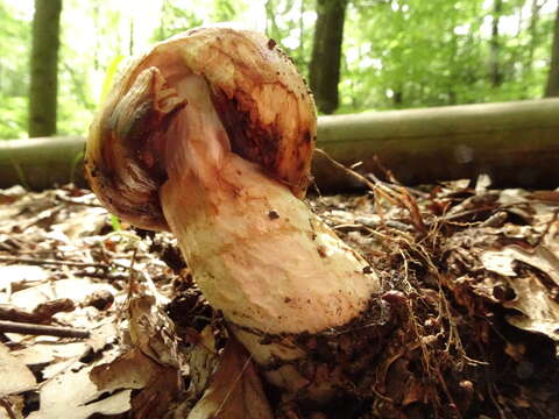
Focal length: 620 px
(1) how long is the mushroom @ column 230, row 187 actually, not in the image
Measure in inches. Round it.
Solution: 5 in
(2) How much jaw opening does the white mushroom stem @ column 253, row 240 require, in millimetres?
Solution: 42 mm
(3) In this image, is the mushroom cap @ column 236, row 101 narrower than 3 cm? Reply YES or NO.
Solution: NO
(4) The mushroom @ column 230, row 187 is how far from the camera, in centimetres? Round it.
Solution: 20 cm
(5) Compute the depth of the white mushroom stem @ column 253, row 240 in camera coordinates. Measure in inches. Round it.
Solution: 8 in
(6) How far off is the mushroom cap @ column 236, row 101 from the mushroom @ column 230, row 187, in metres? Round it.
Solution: 0.03 m
